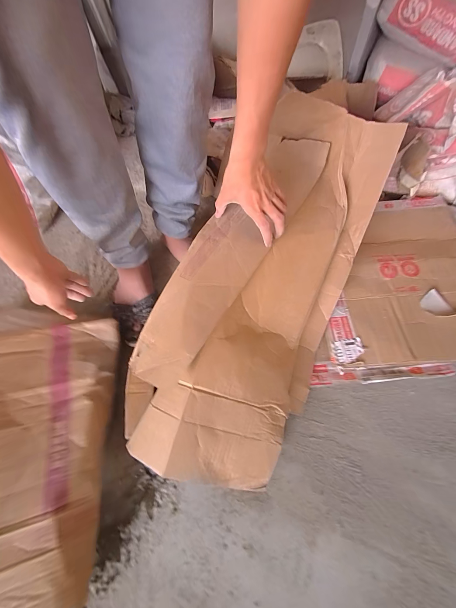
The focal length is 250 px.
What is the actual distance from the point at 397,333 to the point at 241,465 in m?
0.389

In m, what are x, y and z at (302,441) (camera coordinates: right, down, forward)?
(0.131, 0.242, 0.444)

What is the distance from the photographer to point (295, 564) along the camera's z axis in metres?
0.364

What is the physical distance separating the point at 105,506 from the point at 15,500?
130mm

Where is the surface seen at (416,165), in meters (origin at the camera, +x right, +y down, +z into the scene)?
(0.469, -0.344, 0.628)

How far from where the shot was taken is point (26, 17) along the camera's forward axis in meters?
0.228

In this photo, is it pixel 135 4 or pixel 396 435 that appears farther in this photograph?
pixel 396 435

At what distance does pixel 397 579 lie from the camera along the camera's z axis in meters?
0.356

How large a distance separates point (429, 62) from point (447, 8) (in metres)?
0.099

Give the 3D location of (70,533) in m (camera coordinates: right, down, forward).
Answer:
(-0.227, 0.331, 0.366)

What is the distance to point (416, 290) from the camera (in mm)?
547

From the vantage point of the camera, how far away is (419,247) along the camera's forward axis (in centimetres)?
59.3

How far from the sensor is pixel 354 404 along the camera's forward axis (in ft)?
1.545

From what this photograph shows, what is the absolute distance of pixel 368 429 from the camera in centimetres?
44.9

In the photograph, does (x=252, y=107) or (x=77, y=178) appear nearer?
(x=252, y=107)

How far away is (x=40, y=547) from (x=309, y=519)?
1.255ft

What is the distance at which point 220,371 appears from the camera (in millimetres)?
394

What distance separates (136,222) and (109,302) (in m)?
0.239

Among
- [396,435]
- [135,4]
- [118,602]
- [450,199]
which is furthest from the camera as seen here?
[450,199]

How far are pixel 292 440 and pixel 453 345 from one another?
35.3 centimetres

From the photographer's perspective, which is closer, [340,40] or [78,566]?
[78,566]

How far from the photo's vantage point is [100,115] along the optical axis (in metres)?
0.334

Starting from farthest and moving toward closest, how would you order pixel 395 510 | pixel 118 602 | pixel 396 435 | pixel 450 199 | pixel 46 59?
1. pixel 450 199
2. pixel 396 435
3. pixel 395 510
4. pixel 118 602
5. pixel 46 59
